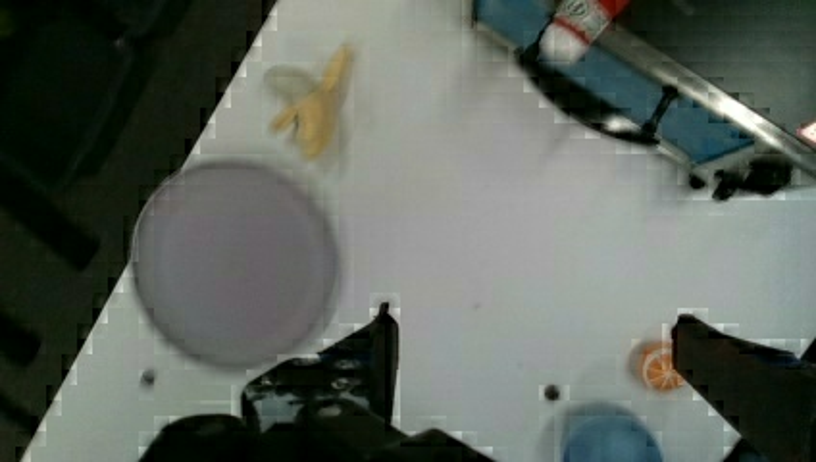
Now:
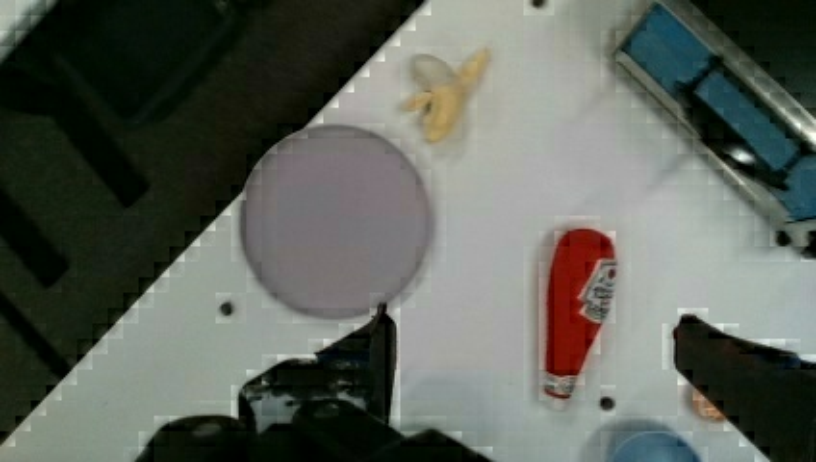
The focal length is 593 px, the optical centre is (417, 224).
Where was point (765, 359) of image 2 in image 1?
on the gripper
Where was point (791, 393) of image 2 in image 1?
on the gripper
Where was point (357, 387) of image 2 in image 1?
on the gripper
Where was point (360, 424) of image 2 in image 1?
on the gripper
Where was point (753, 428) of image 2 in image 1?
on the gripper
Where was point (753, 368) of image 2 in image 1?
on the gripper
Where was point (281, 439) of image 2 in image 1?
on the gripper
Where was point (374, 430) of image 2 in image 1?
on the gripper
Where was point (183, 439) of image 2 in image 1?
on the gripper
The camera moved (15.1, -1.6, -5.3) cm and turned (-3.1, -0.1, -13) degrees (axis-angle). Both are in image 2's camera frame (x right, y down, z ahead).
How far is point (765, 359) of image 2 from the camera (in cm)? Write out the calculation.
Same point in image 1: it moves with the camera, so can't triangulate
Depth ≈ 13.2 cm
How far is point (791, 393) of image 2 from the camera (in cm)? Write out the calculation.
Same point in image 1: it moves with the camera, so can't triangulate
Depth ≈ 12.1 cm
